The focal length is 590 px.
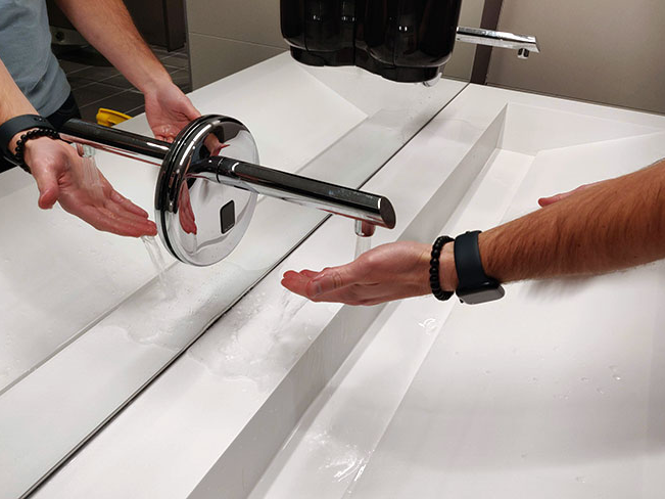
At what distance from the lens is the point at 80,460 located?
0.58m

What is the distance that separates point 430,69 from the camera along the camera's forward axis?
2.59ft

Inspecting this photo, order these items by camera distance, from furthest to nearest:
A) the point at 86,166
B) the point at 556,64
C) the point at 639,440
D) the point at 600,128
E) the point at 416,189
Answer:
the point at 556,64 > the point at 600,128 > the point at 416,189 > the point at 639,440 > the point at 86,166

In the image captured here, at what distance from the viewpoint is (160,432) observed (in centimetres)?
61

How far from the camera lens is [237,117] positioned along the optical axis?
74cm

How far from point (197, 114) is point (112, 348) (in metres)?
0.27

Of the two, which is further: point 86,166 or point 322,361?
point 322,361

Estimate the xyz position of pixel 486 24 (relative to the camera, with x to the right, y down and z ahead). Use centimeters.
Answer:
(41, -60, 159)

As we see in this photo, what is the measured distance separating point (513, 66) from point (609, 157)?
535 millimetres

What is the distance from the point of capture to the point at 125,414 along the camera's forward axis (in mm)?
626

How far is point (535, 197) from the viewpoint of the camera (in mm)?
1238

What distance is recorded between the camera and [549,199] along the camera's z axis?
0.88 meters

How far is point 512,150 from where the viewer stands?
145 cm

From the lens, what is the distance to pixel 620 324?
2.80ft

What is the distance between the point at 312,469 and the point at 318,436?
47mm

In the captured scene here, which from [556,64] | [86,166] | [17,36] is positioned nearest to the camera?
[17,36]

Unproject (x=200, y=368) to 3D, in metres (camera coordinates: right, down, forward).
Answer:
(-0.15, 0.14, 0.68)

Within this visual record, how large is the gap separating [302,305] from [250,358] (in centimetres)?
12

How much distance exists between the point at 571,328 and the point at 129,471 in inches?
24.6

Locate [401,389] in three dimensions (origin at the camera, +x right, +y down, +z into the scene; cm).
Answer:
(9, 19, 81)

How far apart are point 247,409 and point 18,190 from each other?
0.31 meters

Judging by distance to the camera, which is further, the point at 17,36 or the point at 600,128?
the point at 600,128

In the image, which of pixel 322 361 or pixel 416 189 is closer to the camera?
pixel 322 361
